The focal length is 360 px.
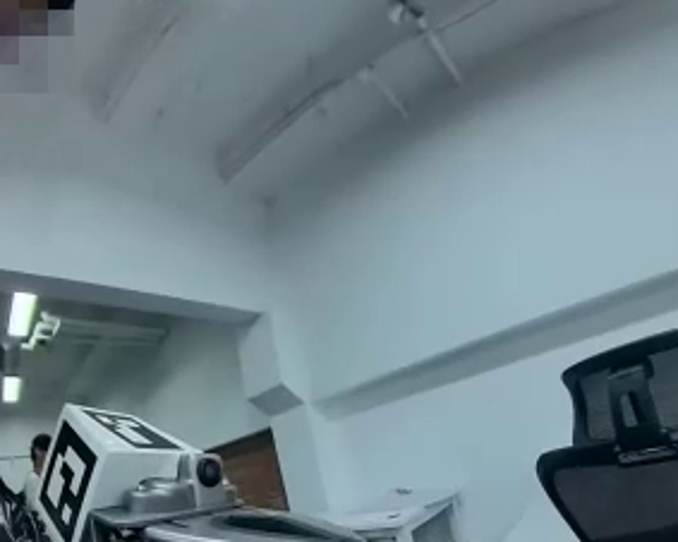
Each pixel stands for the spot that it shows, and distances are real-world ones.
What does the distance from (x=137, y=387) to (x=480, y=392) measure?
12.150ft

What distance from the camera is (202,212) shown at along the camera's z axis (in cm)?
226.8

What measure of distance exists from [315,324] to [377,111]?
4.319 feet

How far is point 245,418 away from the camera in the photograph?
99.82 inches

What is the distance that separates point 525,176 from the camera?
61.65 inches

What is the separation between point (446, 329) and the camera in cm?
163.3

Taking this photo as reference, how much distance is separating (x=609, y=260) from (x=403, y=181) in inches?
45.20

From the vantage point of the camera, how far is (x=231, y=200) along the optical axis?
2.47 meters

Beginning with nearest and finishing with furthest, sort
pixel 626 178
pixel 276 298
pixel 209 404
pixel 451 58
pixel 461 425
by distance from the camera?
pixel 626 178, pixel 461 425, pixel 451 58, pixel 276 298, pixel 209 404

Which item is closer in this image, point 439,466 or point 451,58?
point 439,466

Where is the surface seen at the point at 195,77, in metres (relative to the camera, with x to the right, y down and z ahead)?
(-0.822, -1.078, 2.041)

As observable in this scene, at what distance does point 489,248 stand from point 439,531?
55.40 inches

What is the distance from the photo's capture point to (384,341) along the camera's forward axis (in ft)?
6.04

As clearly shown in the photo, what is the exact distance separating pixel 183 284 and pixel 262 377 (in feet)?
2.26

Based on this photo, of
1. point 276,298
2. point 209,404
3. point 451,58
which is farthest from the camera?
point 209,404

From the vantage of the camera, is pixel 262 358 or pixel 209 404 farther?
pixel 209 404

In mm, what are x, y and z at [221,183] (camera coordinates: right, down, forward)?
(-761, -572, 2465)

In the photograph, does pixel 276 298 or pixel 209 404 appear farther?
pixel 209 404

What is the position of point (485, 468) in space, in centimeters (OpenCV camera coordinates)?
(66.1, 92.3, 142.7)

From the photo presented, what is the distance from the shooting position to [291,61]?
203.2 centimetres

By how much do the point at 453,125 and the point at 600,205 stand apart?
0.90 m

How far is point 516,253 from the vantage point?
4.935 feet

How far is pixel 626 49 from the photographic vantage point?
4.572ft
